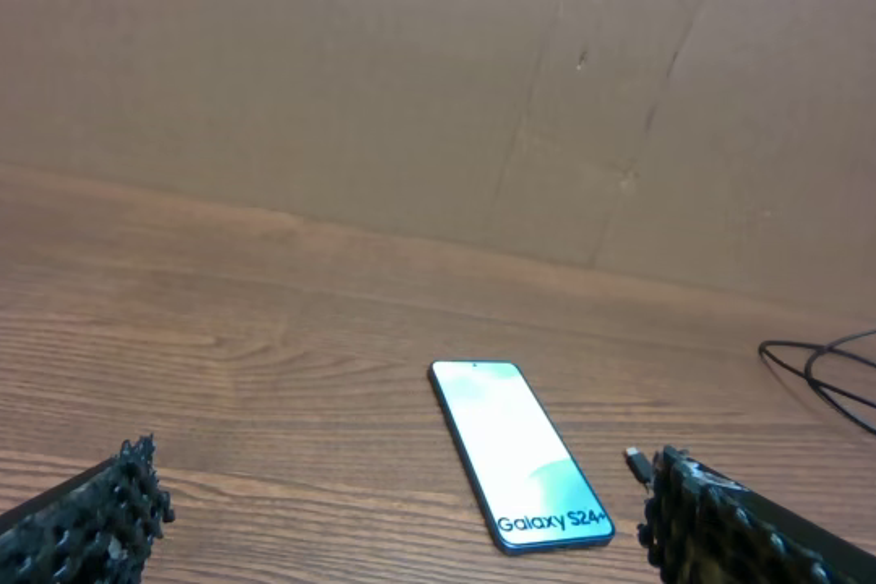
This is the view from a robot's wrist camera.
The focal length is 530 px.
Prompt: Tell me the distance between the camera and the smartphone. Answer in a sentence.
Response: The camera is separated from the smartphone by 31.3 cm.

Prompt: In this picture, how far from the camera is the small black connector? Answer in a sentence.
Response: The range from the camera to the small black connector is 35.7 cm.

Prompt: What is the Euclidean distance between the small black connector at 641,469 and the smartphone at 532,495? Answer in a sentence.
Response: The distance from the small black connector at 641,469 to the smartphone at 532,495 is 9.5 cm.

